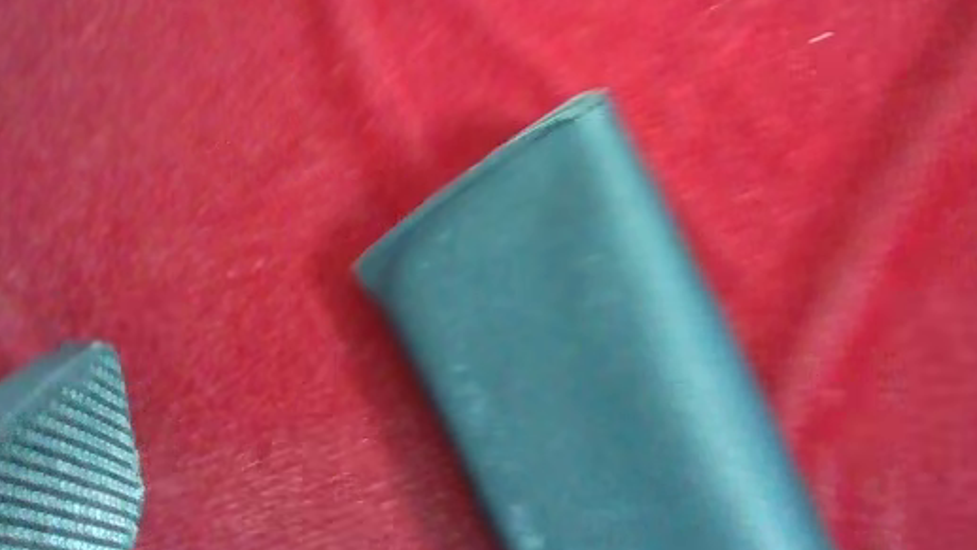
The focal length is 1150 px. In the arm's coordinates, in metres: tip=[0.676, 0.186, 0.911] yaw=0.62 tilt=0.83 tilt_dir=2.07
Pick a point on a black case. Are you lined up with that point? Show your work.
Black case: at (599, 369)
Where the gripper would land if lowered vertically: (481, 543)
Error right in the image ≈ 0.022 m
Error up in the image ≈ 0.031 m
Image right, in the arm's axes = (cos(yaw), sin(yaw)) = (cos(0.62), sin(0.62)) = (0.814, 0.581)
Image up, in the arm's axes = (-sin(yaw), cos(yaw)) = (-0.581, 0.814)
Move = error right · image right + error up · image up = 0.022 · (0.814, 0.581) + 0.031 · (-0.581, 0.814) = (0.000, 0.038) m
Goal = tip + move = (0.676, 0.186) + (0.000, 0.038) = (0.676, 0.224) m
Distance to move = √(0.000² + 0.038²) = 0.038 m
Lined up (within 0.02 m)? 0.038 ≥ 0.02, so no
